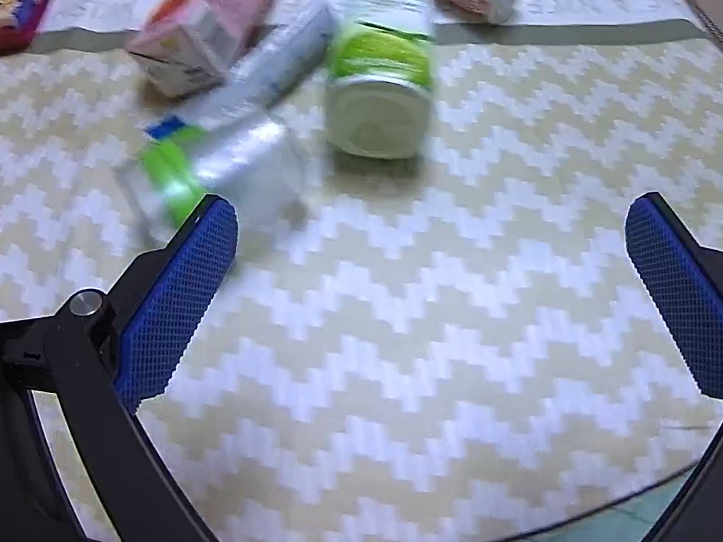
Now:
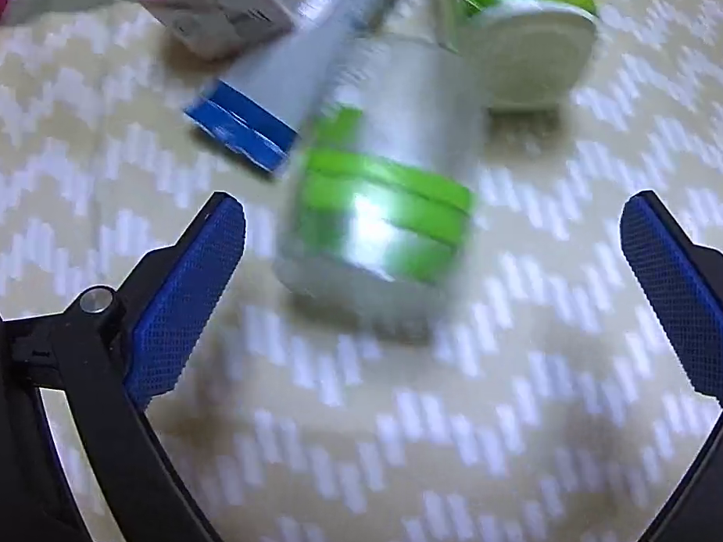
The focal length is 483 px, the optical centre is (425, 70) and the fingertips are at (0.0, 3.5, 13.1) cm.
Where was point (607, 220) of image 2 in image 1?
[436, 252]
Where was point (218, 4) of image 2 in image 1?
[176, 60]
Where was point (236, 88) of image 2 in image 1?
[182, 121]
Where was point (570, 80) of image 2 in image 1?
[415, 140]
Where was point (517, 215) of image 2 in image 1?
[360, 234]
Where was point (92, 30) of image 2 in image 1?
[95, 66]
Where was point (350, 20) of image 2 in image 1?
[266, 81]
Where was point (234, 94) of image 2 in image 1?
[180, 123]
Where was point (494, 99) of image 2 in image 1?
[351, 147]
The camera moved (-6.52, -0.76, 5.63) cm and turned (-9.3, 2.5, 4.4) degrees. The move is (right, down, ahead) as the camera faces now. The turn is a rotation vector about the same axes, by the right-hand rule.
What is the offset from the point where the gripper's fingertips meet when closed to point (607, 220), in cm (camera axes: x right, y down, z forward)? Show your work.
Same point in image 1: (436, 252)
Lens distortion: too large to triangulate
Depth by eye ≈ 15.9 cm
Right of the camera ≈ 6.6 cm
Down from the camera ≈ 5.4 cm
From the fingertips = (right, down, depth) − fingertips = (6.6, 5.4, 15.9) − (0.0, 3.5, 13.1) = (6.6, 1.9, 2.8) cm
Between the fingers? no
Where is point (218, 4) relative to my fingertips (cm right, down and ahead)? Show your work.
Same point in image 1: (176, 60)
Lens distortion: too large to triangulate
Depth by eye ≈ 15.6 cm
Right of the camera ≈ -7.2 cm
Down from the camera ≈ -2.3 cm
From the fingertips = (right, down, depth) − fingertips = (-7.2, -2.3, 15.6) − (0.0, 3.5, 13.1) = (-7.2, -5.8, 2.5) cm
Between the fingers? no
